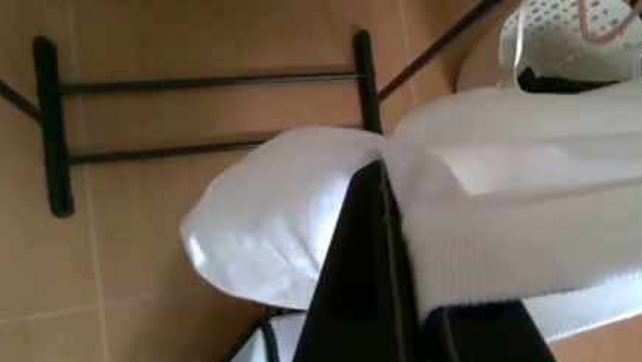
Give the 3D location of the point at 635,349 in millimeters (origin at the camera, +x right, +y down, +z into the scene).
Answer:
(960, 514, 1381)

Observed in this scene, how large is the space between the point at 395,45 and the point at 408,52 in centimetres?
4.3

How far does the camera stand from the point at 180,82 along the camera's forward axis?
3.886 feet

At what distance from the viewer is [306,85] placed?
1261 mm

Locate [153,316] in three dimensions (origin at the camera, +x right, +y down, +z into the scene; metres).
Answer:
(-0.377, 0.308, 1.121)

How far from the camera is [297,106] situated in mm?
1250

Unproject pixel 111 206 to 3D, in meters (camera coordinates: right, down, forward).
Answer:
(-0.469, 0.059, 1.132)

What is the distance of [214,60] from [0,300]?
701 millimetres

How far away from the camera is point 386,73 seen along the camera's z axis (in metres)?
1.311

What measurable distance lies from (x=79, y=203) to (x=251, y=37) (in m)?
0.561

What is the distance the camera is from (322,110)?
126.2cm

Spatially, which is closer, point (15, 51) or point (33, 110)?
point (33, 110)

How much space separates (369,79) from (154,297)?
74.6 cm

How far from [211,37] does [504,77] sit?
706 millimetres

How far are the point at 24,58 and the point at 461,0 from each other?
1120 mm

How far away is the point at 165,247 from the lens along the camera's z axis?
1145 mm

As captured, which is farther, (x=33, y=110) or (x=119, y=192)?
(x=119, y=192)

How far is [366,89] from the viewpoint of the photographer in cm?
126.9

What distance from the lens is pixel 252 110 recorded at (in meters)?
1.225

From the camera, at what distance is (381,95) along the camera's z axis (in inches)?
45.76

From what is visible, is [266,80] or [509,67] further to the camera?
[266,80]
